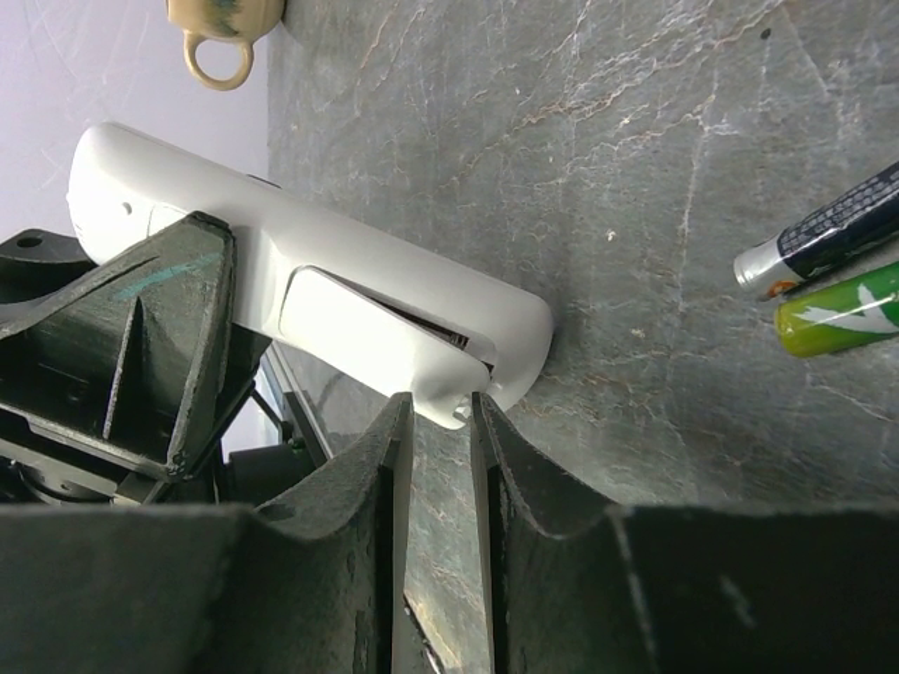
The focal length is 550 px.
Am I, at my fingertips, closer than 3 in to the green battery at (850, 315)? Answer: No.
